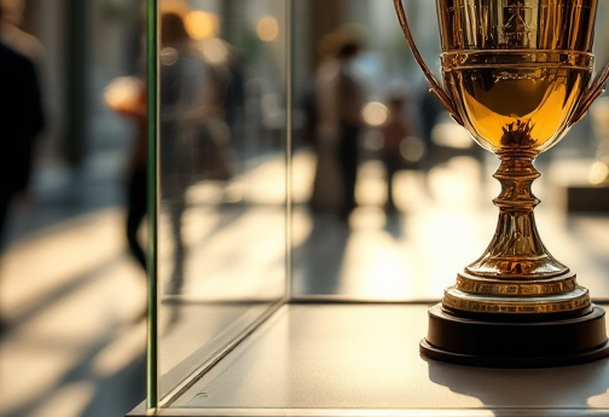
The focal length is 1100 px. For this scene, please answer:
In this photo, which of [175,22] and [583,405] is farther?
[175,22]

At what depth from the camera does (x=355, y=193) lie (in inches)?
304

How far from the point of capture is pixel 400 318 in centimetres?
229

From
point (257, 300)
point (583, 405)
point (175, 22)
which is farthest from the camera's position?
point (257, 300)

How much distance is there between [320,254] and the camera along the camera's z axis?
379 centimetres

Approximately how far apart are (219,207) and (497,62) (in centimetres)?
101

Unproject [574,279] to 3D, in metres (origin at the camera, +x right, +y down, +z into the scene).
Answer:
(0.46, 0.12, 1.85)

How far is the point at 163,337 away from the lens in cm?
168

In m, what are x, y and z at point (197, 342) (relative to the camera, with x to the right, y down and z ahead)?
(-0.18, 0.22, 1.93)

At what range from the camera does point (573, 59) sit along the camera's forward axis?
1728 millimetres

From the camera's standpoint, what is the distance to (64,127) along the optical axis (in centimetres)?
1463

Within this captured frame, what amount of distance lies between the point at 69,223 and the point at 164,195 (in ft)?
23.9

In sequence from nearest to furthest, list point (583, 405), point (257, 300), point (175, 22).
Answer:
point (583, 405), point (175, 22), point (257, 300)

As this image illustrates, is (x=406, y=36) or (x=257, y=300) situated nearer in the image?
(x=406, y=36)

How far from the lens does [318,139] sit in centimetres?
797

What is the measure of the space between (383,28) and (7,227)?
3.14m

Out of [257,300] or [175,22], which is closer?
[175,22]

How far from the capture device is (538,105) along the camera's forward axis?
1.74m

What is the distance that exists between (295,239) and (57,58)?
1344 centimetres

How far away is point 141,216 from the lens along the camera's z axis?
15.3 ft

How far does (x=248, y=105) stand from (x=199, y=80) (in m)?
0.63

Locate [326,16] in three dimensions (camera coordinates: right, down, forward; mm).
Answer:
(62, -547, 3112)

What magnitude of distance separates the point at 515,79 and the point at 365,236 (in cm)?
313
